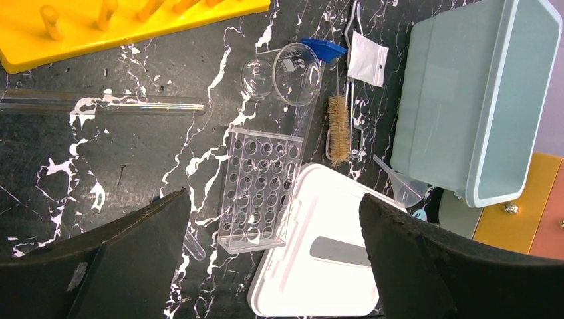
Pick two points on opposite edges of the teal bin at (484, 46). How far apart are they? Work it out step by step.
Actual span ~ 23.3 cm
Opposite edges: (404, 78), (541, 111)
Span in pixels = sqrt((541 - 404)**2 + (111 - 78)**2) = 141 px
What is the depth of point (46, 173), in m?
0.229
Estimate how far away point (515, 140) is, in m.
0.488
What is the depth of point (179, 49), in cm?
27.0
